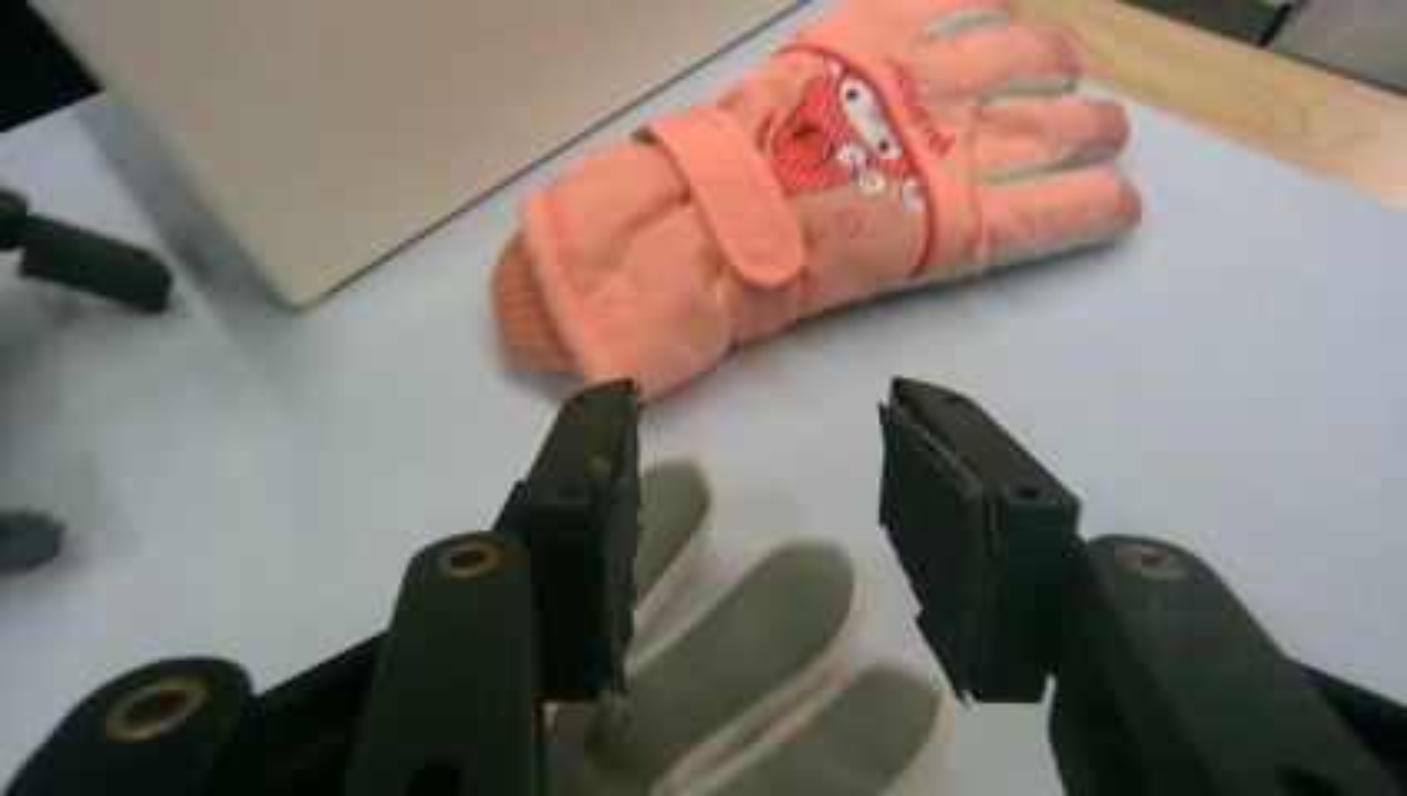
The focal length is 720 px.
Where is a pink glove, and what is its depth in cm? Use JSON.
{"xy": [890, 167], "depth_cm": 20.3}
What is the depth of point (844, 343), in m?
0.221
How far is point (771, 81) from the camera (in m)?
0.209
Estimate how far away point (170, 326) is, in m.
0.248
